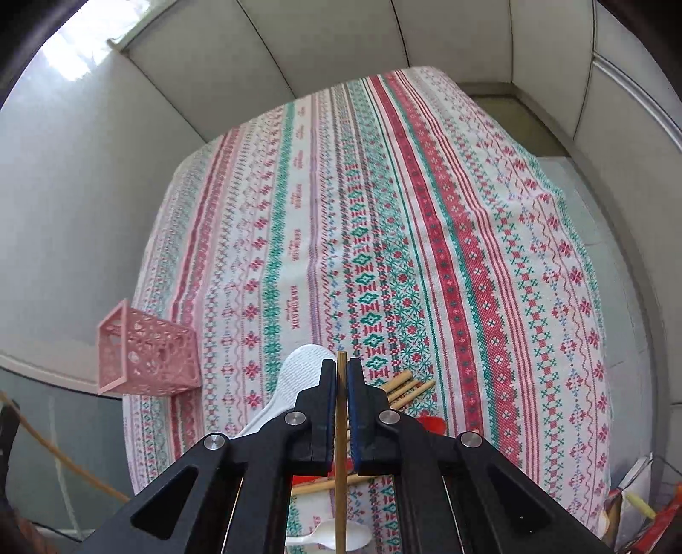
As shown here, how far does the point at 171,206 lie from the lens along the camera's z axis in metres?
0.399

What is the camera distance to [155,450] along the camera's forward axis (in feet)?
0.779

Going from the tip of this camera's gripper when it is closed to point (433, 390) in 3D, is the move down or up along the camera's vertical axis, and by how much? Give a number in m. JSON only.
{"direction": "down", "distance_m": 0.032}

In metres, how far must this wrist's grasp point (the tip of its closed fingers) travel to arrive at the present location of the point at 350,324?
0.090

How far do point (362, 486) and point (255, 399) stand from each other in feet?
0.402

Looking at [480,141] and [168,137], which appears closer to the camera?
[480,141]

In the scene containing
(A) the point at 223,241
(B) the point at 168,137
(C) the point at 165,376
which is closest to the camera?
(C) the point at 165,376

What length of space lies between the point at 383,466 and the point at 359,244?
205 millimetres

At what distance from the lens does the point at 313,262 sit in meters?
0.252

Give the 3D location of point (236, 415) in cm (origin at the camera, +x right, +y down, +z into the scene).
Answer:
(-10.2, 11.2, 22.3)

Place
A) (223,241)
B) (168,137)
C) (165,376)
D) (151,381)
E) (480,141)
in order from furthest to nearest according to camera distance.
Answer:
(168,137) > (223,241) > (480,141) > (165,376) > (151,381)

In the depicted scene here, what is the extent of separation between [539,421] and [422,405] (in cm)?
10.0

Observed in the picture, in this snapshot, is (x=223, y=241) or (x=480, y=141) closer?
(x=480, y=141)

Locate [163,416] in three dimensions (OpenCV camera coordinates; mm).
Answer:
(-225, 146, 249)

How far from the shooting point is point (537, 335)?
16.6 centimetres

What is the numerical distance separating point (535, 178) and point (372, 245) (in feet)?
0.672

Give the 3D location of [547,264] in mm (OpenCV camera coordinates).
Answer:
(180, -31, 178)

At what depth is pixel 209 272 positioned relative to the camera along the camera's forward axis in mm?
300

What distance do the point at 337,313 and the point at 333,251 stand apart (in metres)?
0.064

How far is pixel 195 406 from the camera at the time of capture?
24.0 cm

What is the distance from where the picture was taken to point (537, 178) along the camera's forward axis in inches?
8.15

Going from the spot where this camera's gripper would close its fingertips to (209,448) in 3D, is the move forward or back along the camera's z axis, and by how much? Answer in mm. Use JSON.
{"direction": "back", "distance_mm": 68}

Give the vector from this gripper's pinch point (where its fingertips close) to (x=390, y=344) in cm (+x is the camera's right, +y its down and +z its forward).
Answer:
(3.6, -0.1, 7.4)

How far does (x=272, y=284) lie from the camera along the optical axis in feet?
0.827

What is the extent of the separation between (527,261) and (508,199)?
71 mm

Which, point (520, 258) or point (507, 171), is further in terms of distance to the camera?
point (507, 171)

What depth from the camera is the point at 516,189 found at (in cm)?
20.9
